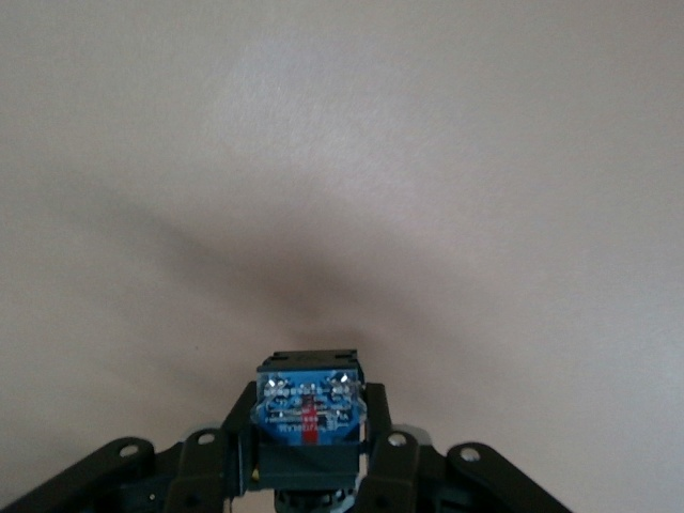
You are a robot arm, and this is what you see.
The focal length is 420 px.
Not the pixel distance, the real one: how far is point 293,275 from point 282,487? Give it in inches. Tell me briefly. About 4.2 in apart.
Is point 282,487 more remote from the camera than point 293,275? Write 1 for yes and 0 for no. 0
Measure point 333,422 to point 498,230, straight line. Give it in inches. Tell me briefly. Straight line: 5.4 in.
What is the distance between the camera and point 255,131? Give it in inches. Tell me briefly. The camera is 8.0 in from point 255,131.
Need to know if point 397,484 is further from the camera than point 498,230. Write 1 for yes and 0 for no. 0
